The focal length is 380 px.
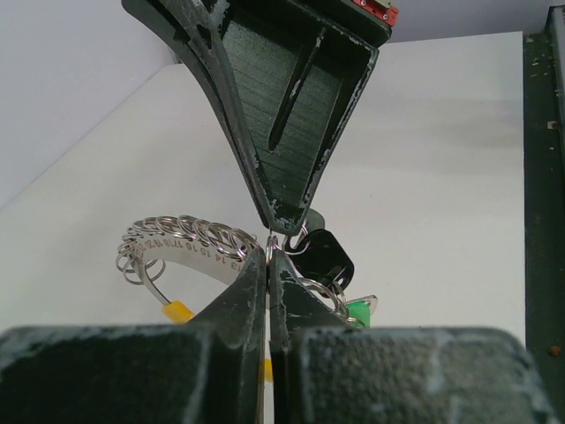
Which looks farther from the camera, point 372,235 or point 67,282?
point 67,282

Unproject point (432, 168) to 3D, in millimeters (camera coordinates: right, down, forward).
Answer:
(159, -47, 410)

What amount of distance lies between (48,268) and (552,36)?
75.4 cm

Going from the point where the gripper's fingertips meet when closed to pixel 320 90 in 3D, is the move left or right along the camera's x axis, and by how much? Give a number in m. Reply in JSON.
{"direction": "right", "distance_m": 0.021}

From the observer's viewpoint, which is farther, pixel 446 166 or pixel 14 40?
pixel 14 40

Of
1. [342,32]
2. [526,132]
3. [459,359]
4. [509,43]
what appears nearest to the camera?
[459,359]

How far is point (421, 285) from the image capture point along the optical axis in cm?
31.4

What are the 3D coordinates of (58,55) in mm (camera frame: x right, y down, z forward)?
(-379, -265, 632)

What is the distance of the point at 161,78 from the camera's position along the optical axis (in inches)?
31.84

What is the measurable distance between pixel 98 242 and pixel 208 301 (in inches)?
7.63

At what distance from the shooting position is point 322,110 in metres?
0.15

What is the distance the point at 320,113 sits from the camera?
6.07 inches

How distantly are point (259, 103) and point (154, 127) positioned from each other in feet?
1.81

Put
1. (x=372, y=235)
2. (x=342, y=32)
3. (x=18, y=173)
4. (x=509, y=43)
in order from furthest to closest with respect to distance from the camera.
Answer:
(x=18, y=173), (x=509, y=43), (x=372, y=235), (x=342, y=32)

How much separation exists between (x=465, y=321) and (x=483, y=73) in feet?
1.24

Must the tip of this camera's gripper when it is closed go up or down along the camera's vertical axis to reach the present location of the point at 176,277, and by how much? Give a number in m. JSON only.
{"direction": "down", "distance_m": 0.049}

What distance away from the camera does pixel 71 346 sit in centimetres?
3.2

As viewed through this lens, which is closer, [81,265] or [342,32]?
[342,32]

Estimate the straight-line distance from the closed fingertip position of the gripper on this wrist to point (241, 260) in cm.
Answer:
1.7

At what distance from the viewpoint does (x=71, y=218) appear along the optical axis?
51.3 centimetres

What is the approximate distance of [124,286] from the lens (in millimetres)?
398

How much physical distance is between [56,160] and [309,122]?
2.095ft

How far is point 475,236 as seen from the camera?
33.6cm

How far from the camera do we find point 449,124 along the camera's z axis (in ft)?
1.50

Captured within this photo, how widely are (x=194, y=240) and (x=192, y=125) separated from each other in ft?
1.58

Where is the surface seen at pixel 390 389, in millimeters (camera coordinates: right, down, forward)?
(9, 14, 31)

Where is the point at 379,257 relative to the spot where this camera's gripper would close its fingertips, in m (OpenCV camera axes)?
(0.092, 0.022, 0.195)
